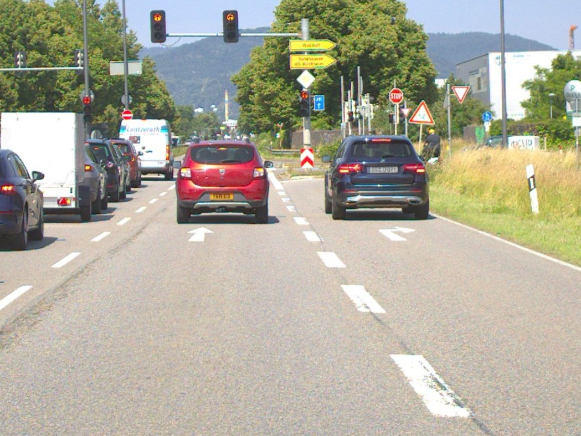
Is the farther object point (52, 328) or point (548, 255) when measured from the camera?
point (548, 255)

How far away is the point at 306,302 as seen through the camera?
18068mm

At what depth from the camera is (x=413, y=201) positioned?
117ft

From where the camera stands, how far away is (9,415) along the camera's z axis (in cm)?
1077

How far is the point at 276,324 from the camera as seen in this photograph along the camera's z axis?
629 inches

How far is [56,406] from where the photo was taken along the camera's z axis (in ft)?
35.9

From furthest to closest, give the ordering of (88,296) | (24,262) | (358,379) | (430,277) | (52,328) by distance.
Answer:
(24,262) → (430,277) → (88,296) → (52,328) → (358,379)

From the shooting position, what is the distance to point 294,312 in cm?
1712

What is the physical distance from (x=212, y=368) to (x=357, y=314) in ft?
13.4

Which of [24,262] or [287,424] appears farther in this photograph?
[24,262]

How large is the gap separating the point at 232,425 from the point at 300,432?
429 millimetres

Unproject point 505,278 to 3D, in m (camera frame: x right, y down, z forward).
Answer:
(2.39, 0.67, 21.17)

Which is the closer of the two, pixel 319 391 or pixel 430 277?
pixel 319 391

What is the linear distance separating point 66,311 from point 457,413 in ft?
23.4

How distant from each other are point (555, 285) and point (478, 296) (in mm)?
1646

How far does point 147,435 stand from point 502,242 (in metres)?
18.7

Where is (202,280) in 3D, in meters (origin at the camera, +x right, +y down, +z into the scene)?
(-0.94, 0.67, 20.44)

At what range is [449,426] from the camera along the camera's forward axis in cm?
1037

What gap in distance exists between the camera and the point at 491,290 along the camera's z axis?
19471 millimetres

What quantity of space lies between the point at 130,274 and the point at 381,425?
1178 centimetres

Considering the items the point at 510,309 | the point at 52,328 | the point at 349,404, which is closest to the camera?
the point at 349,404

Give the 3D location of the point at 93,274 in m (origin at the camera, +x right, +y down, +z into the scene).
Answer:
(-2.28, 0.64, 21.89)

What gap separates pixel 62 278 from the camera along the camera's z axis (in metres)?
20.9
